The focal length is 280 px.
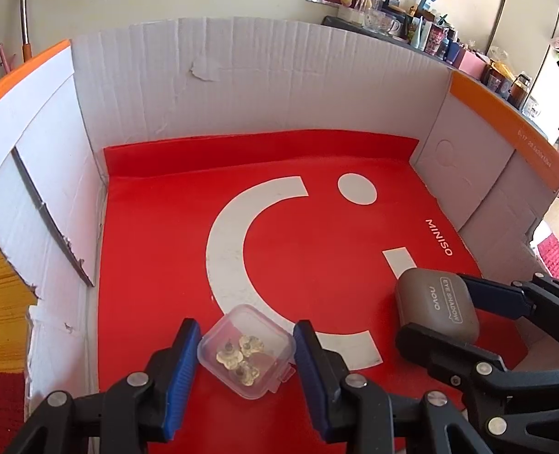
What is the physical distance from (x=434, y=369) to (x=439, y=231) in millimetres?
133

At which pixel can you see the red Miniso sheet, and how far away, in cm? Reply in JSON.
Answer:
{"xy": [164, 232], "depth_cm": 15.3}

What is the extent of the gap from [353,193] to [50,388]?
21.3 cm

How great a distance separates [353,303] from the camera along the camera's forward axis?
0.145 meters

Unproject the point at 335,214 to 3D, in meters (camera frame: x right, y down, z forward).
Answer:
(0.038, -0.009, 0.188)

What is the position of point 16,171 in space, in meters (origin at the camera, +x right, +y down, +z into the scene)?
(-0.087, -0.022, 0.063)

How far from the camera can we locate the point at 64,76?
96 mm

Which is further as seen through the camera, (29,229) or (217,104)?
(217,104)

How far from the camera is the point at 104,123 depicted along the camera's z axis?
142mm

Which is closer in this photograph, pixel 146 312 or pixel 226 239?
pixel 146 312

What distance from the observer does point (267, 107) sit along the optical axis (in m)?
0.178

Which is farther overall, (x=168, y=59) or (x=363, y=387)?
(x=168, y=59)

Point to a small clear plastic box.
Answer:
[246,351]

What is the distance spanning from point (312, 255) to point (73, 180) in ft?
0.456

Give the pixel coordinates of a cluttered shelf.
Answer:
[430,35]

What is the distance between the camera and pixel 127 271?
0.132 m

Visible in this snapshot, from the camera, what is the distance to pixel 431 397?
6.4cm

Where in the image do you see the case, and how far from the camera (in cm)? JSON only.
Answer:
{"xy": [437, 303], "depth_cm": 12.7}

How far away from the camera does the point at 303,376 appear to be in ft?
0.303

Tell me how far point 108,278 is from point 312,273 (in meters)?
0.111

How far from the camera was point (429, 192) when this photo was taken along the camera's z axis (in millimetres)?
227
